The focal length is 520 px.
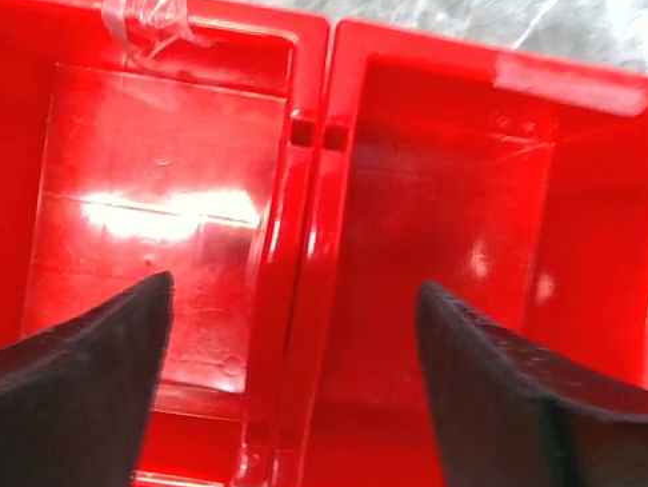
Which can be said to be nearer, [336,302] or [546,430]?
[546,430]

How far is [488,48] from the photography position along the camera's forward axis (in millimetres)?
151

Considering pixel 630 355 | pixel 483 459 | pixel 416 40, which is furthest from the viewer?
pixel 630 355

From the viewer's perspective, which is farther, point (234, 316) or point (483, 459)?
point (234, 316)

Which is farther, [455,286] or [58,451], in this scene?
[455,286]

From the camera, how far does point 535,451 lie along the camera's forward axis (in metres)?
0.073

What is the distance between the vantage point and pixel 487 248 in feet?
0.781

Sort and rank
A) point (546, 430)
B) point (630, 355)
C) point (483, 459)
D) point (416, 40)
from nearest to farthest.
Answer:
point (546, 430) → point (483, 459) → point (416, 40) → point (630, 355)

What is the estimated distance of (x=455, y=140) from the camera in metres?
0.231

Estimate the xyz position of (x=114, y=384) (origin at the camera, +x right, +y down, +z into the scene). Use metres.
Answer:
(-0.045, 0.030, 0.111)

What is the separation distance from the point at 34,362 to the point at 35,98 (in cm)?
15.6

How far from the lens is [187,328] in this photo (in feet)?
0.752

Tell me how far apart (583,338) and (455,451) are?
10.8cm

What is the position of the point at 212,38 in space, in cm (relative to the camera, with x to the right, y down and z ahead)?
(-3.2, -6.0, 14.8)

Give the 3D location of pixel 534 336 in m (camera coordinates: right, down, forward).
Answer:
(0.092, 0.041, 0.232)

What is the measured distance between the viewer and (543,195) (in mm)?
237

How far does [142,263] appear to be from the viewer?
0.738 ft

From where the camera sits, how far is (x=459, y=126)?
22.6 cm

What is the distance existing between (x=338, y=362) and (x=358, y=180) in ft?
0.268

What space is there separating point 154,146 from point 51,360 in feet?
0.498

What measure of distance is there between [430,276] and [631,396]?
167 millimetres

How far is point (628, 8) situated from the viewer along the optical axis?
9.27 inches

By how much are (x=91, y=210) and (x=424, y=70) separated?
0.151 metres
